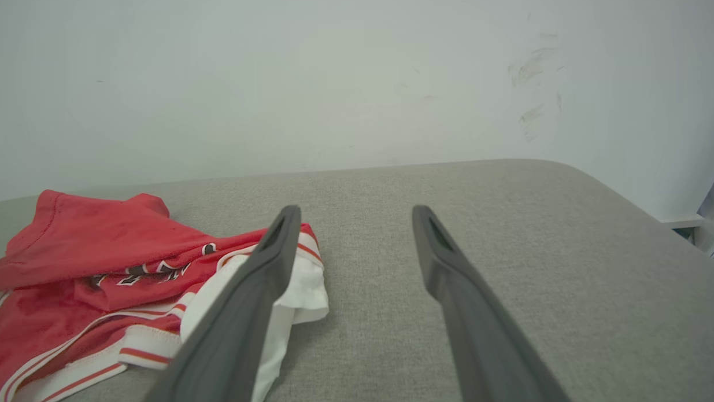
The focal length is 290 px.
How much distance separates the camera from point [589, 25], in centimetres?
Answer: 48.7
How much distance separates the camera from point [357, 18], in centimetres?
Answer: 48.5
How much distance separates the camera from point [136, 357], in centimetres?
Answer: 16.9
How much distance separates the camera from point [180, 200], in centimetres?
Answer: 38.9
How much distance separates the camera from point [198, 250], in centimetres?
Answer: 23.1
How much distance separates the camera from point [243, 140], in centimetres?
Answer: 59.5
